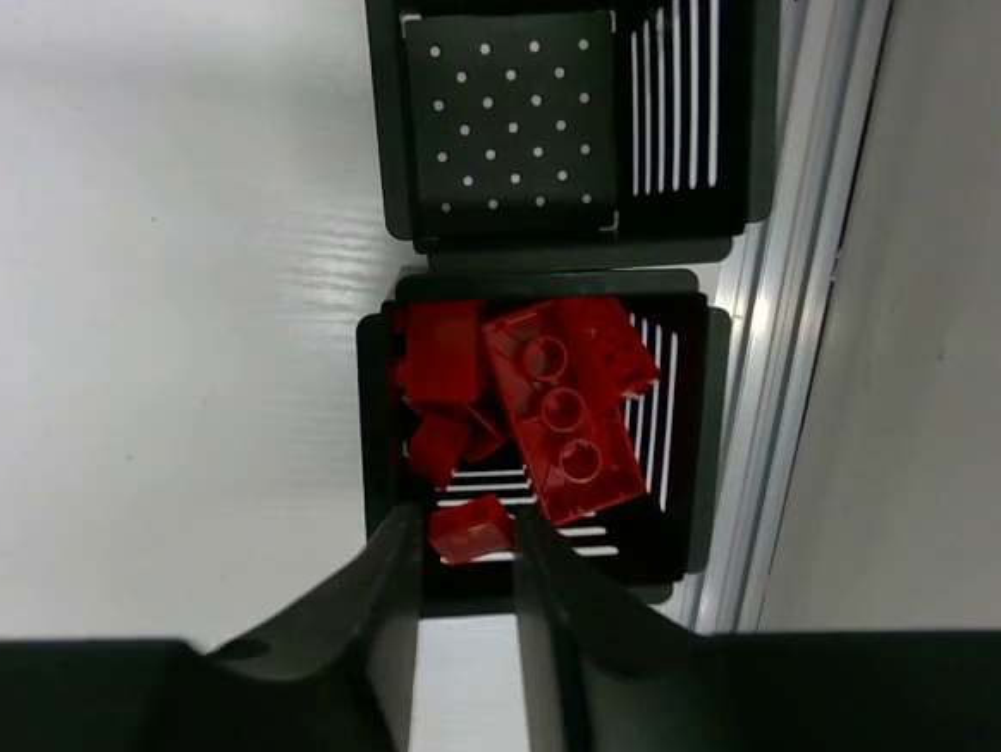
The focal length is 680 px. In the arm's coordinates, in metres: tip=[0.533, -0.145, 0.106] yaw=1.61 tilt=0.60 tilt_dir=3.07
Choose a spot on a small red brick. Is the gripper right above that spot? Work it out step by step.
Small red brick: at (470, 525)
Where the gripper would land: (467, 516)
Offset right in the picture ≈ 0.000 m
Offset up in the picture ≈ 0.000 m
Picture right, in the arm's axes = (cos(yaw), sin(yaw)) = (cos(1.61), sin(1.61)) = (-0.039, 0.999)
Picture up, in the arm's axes = (-sin(yaw), cos(yaw)) = (-0.999, -0.039)
Move = offset right * picture right + offset up * picture up = 0.000 * (-0.039, 0.999) + 0.000 * (-0.999, -0.039) = (0.000, 0.000) m
New position = tip + move = (0.533, -0.145) + (0.000, 0.000) = (0.533, -0.145) m
Length of the move = sqrt(0.000^2 + 0.000^2) = 0.000 m
Lined up (within 0.02 m)? 0.000 < 0.02, so yes
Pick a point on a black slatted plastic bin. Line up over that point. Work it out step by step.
Black slatted plastic bin: at (700, 427)
Where the gripper would land: (467, 516)
Offset right in the picture ≈ 0.059 m
Offset up in the picture ≈ 0.014 m
Picture right, in the arm's axes = (cos(yaw), sin(yaw)) = (cos(1.61), sin(1.61)) = (-0.039, 0.999)
Picture up, in the arm's axes = (-sin(yaw), cos(yaw)) = (-0.999, -0.039)
Move = offset right * picture right + offset up * picture up = 0.059 * (-0.039, 0.999) + 0.014 * (-0.999, -0.039) = (-0.016, 0.058) m
New position = tip + move = (0.533, -0.145) + (-0.016, 0.058) = (0.517, -0.087) m
Length of the move = sqrt((-0.016)^2 + 0.058^2) = 0.060 m
Lined up already (within 0.02 m)? 0.060 >= 0.02, so no
